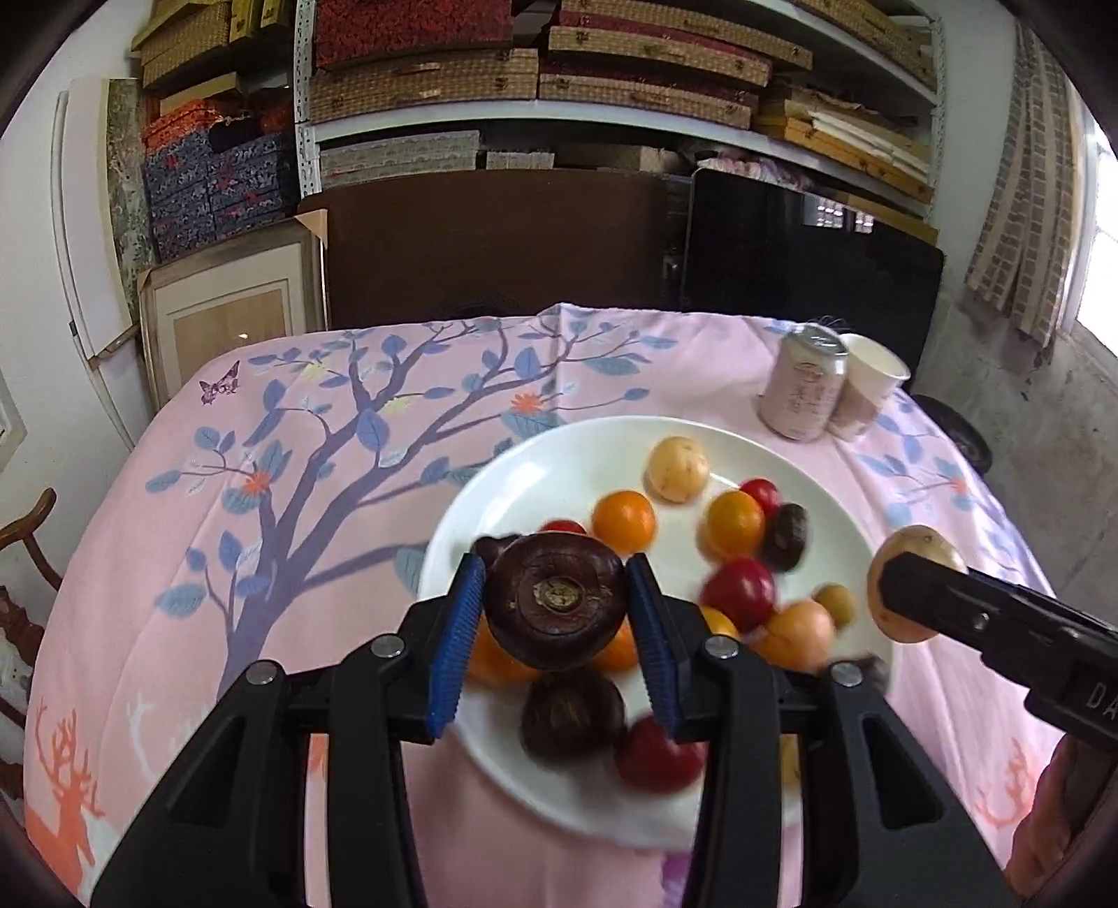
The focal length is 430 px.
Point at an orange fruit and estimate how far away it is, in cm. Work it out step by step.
Position in the image: (622, 518)
Endpoints: (599, 501), (652, 541)
Span in pixels = sqrt((652 - 599)^2 + (541 - 501)^2) = 66 px
Actual span ≈ 3.6 cm
Depth = focal length * actual span / span in pixels = 430 * 3.6 / 66 = 23.5 cm
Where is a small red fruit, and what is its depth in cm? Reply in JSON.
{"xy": [759, 489], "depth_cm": 24.6}
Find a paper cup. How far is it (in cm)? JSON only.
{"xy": [875, 370], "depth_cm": 28.1}
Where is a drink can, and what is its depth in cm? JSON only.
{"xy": [809, 373], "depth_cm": 29.6}
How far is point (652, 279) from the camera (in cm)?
100.0
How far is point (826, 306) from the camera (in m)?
0.97
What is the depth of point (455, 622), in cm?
9.1
